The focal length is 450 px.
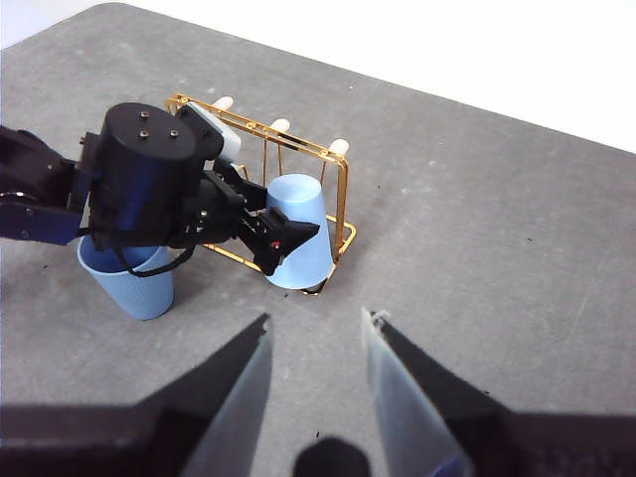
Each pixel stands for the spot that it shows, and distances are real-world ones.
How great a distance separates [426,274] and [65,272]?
0.45 metres

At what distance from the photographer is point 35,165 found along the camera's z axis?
0.30 metres

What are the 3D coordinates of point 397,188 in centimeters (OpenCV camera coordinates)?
(10.8, -7.3, 67.1)

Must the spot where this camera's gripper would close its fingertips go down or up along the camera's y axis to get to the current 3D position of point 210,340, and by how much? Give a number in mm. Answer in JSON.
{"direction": "down", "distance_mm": 86}

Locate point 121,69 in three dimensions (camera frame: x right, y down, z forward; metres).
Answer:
(-0.375, -0.309, 0.827)

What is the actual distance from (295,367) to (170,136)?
283mm

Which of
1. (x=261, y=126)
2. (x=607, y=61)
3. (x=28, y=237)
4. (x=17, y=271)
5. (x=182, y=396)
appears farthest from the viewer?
(x=607, y=61)

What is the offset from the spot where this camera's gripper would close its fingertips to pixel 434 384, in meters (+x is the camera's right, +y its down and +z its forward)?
(0.021, 0.000, -0.033)

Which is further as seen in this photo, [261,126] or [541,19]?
[541,19]

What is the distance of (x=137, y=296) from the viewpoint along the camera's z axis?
18.30 inches

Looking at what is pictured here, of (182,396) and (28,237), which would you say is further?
(28,237)

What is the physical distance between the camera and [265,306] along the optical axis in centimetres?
53.1

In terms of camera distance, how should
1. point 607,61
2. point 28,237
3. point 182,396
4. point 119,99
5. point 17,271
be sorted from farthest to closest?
point 119,99, point 607,61, point 17,271, point 28,237, point 182,396

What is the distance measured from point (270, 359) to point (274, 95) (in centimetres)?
73.9

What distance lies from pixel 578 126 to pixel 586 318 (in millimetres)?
379

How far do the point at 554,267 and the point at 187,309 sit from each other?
1.530ft

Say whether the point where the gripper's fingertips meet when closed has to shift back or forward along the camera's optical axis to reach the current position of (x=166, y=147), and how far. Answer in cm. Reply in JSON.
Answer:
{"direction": "forward", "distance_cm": 18.0}

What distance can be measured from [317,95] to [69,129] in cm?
41.2

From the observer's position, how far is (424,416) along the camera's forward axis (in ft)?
0.28

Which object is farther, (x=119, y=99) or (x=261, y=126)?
(x=119, y=99)

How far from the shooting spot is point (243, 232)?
392mm

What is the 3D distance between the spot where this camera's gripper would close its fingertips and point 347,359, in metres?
0.39

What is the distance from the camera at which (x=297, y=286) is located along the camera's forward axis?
0.51 m

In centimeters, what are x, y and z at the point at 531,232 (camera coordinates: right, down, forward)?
(28.6, -0.7, 62.7)

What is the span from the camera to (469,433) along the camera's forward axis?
0.07m

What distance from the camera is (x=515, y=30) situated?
70.2cm

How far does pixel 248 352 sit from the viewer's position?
100mm
